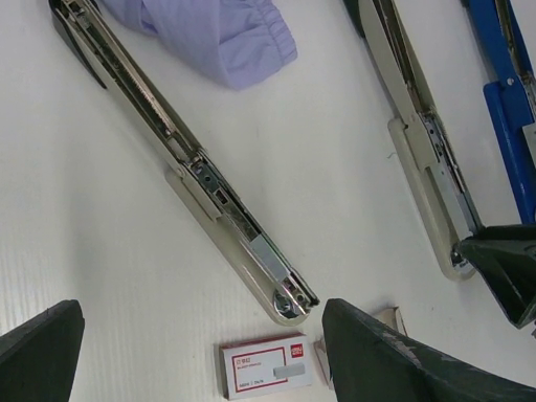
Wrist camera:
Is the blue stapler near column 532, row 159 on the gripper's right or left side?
Right
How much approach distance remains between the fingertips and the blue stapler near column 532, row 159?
Roughly 24.5 cm
